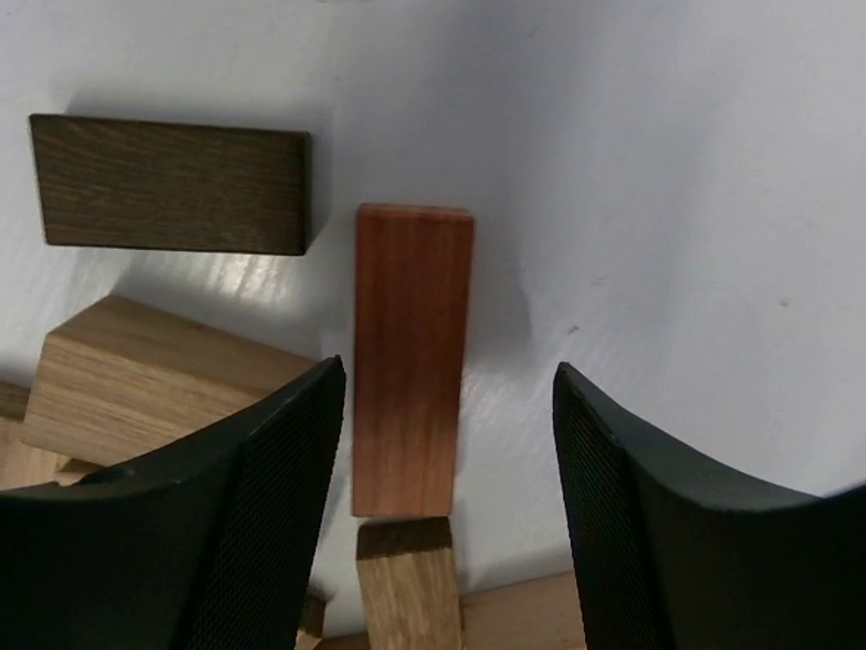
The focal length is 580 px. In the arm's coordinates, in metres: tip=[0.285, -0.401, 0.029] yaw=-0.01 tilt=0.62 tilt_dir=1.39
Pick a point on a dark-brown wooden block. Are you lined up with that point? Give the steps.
Dark-brown wooden block: pixel (122, 183)
Where the gripper would land if lowered straight down: (444, 365)
Offset right in the image: about -0.074 m
Offset up in the image: about 0.047 m
Image right, in the arm's axes = (cos(yaw), sin(yaw)) = (cos(-0.01), sin(-0.01)) = (1.000, -0.010)
Image up, in the arm's axes = (-sin(yaw), cos(yaw)) = (0.010, 1.000)
Move = offset right * image right + offset up * image up = -0.074 * (1.000, -0.010) + 0.047 * (0.010, 1.000) = (-0.074, 0.048) m
Target = tip + move = (0.285, -0.401) + (-0.074, 0.048) = (0.211, -0.353) m
Distance to move = sqrt((-0.074)^2 + 0.048^2) = 0.088 m
Lined up (within 0.02 m)? 0.088 >= 0.02, so no
